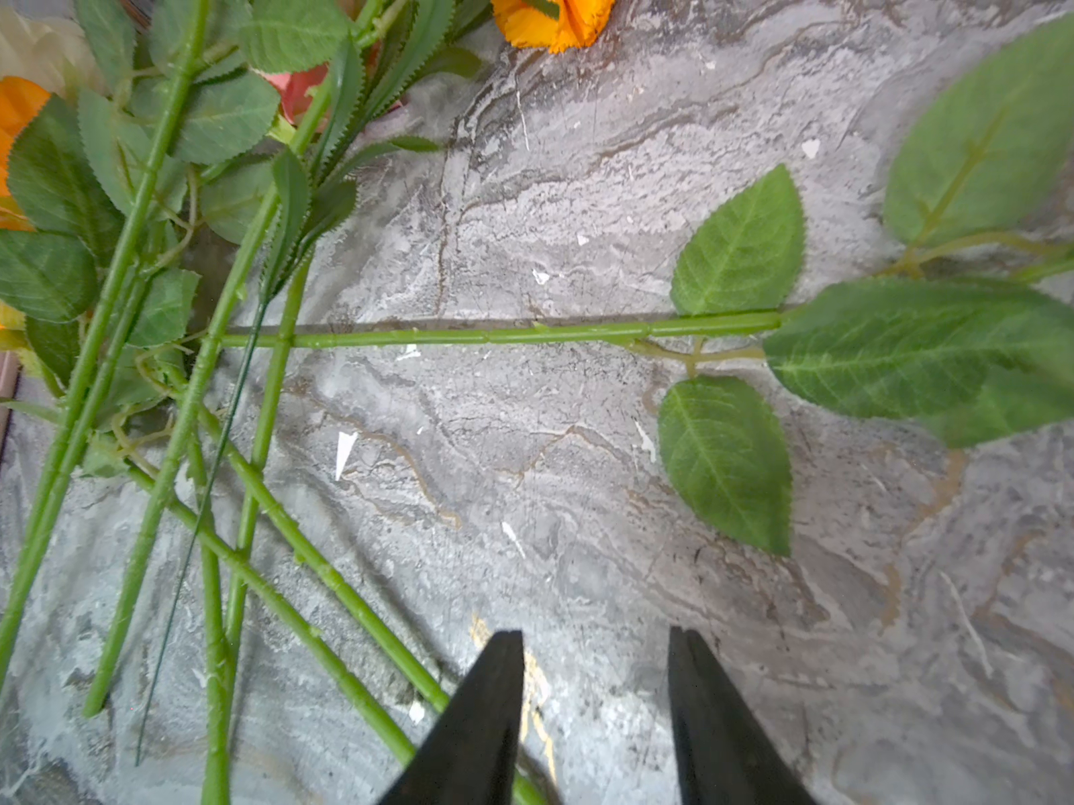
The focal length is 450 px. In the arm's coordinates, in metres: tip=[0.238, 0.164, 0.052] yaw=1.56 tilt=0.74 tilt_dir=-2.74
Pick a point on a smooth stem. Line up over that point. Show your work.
Smooth stem: pixel (372, 711)
Spot straight below the gripper: (653, 605)
Error right in the image ≈ -0.093 m
Error up in the image ≈ -0.036 m
Image right, in the arm's axes = (cos(yaw), sin(yaw)) = (cos(1.56), sin(1.56)) = (0.011, 1.000)
Image up, in the arm's axes = (-sin(yaw), cos(yaw)) = (-1.000, 0.011)
Move = error right × image right + error up × image up = -0.093 × (0.011, 1.000) + (-0.036) × (-1.000, 0.011) = (0.035, -0.093) m
Target = tip + move = (0.238, 0.164) + (0.035, -0.093) = (0.273, 0.071) m
Distance to move = √(0.035² + (-0.093)²) = 0.099 m
Lined up before moving (within 0.02 m)? 0.099 ≥ 0.02, so no
